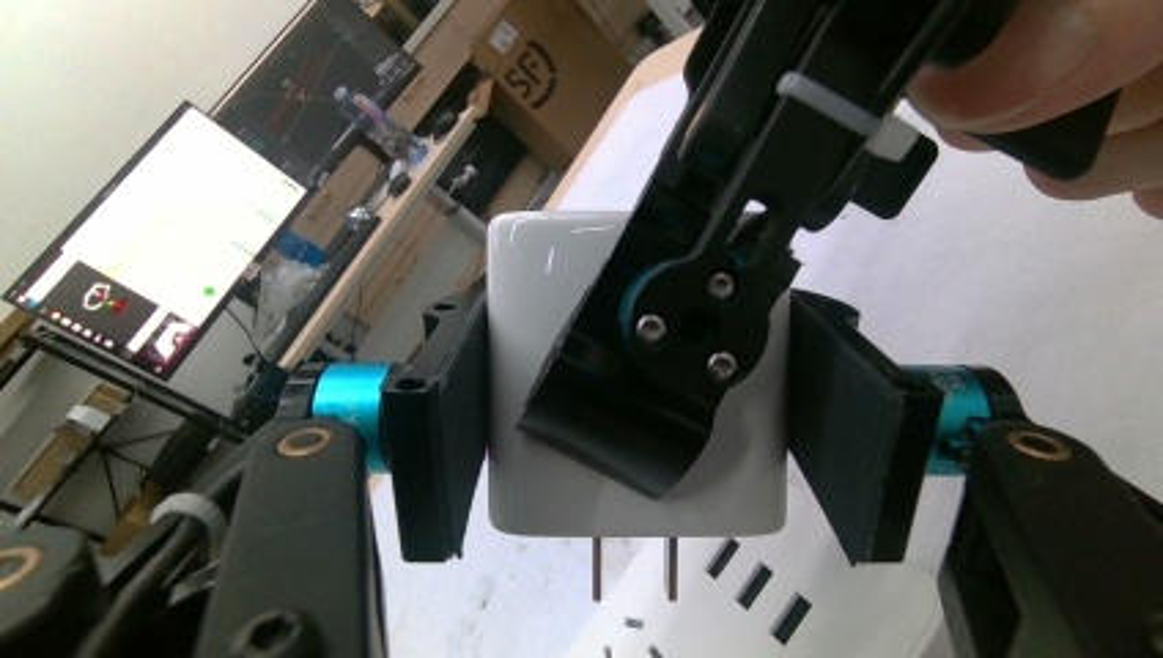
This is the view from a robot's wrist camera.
Operator: Which way should the monitor at <130, 281> slide to reach the farther side edge of the photo, left or right?
[1] left
[2] right
Robot: [2] right
Operator: Where would the monitor at <130, 281> land, top or bottom, once the image is given a quarter-turn clockwise?
[1] bottom
[2] top
Robot: [2] top
